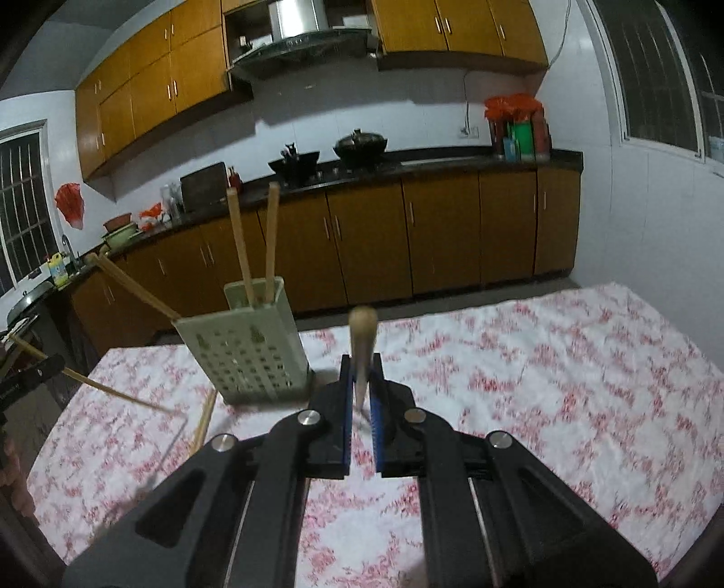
Operator: Estimate the distance from the camera to the surface at x=399, y=107. Reply in plain English.
Robot: Its depth is about 1.57 meters.
Operator: Work out how far the surface at x=579, y=259 is from the camera's viewpoint. Reply in plain English.
Robot: Roughly 1.42 meters from the viewpoint.
Operator: What distance separates the surface at x=546, y=107 from the camera? Reply in plain English.
Robot: It's roughly 1.28 meters from the lens.
Operator: The surface at x=546, y=107 and the surface at x=579, y=259: distance? Reply in plain English.
Robot: Around 1.10 meters.
Operator: What's the depth to the surface at x=269, y=109? Reply in plain English.
Robot: 1.56 meters from the camera.
Operator: How much distance lies between the surface at x=197, y=285 and the surface at x=269, y=109, point to point? Reply in plain English.
Robot: I get 1.30 meters.
